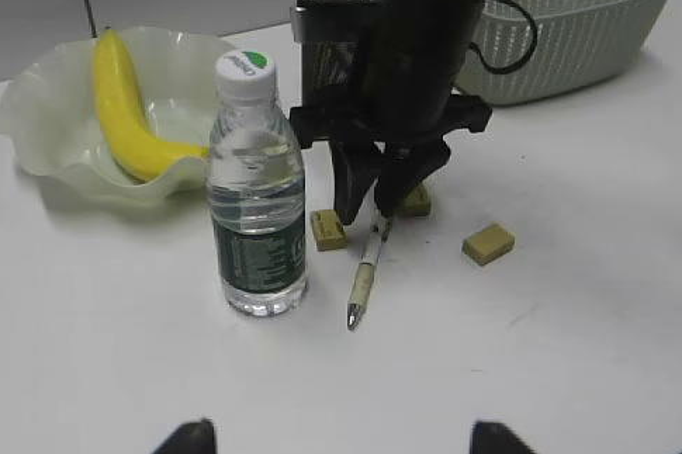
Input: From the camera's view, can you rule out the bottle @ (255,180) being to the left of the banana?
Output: yes
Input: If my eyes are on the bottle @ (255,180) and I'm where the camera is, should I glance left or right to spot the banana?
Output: left
